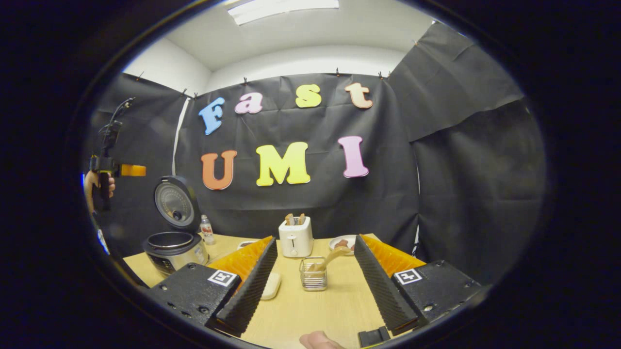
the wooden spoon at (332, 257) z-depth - 0.337 metres
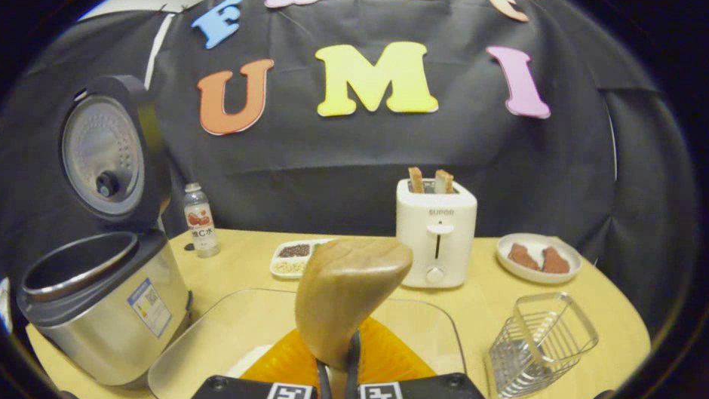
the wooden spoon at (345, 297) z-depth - 0.081 metres
